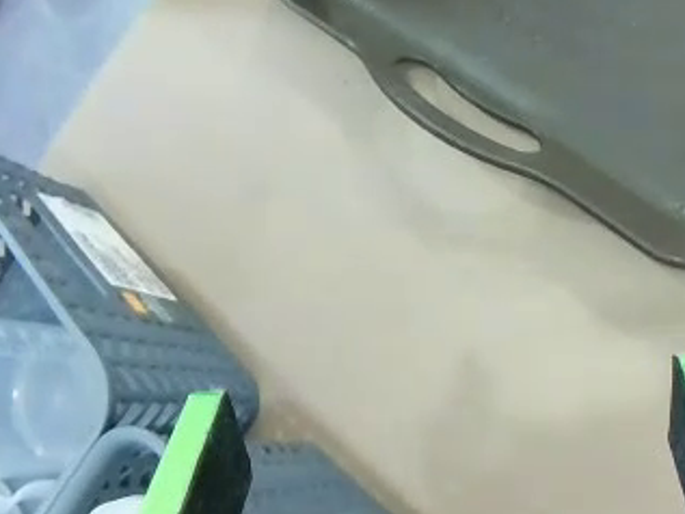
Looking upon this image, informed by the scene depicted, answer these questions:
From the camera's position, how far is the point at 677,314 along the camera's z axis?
0.32 metres

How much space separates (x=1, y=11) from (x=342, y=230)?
196.2 centimetres

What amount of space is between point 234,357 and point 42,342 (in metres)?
0.11

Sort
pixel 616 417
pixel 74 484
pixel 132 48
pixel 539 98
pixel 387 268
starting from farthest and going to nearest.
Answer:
pixel 132 48
pixel 387 268
pixel 539 98
pixel 616 417
pixel 74 484

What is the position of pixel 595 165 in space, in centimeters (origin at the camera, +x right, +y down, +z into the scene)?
(11.4, -4.0, 34.0)

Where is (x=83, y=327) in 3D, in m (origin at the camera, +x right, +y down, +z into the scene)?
(-0.107, 0.030, 0.312)

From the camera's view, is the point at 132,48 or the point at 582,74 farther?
the point at 132,48

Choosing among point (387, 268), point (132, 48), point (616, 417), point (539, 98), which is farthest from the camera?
point (132, 48)

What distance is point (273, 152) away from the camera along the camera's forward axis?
42.0 centimetres

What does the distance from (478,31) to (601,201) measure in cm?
11.2

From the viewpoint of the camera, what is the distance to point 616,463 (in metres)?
0.32

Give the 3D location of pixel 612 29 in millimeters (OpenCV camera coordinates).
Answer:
(127, -106, 343)

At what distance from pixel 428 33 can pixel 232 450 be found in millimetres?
292

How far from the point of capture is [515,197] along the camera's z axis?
358mm

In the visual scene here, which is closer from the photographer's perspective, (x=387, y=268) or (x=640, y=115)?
(x=640, y=115)

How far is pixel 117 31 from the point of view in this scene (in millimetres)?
1744

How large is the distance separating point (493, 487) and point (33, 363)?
24.3 cm

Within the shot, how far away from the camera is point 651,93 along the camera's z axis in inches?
13.07

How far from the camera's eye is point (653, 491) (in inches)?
12.33

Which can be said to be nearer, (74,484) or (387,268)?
(74,484)

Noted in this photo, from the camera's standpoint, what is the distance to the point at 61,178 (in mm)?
490

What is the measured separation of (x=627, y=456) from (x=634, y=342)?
5.1 cm

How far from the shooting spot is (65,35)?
1.83m
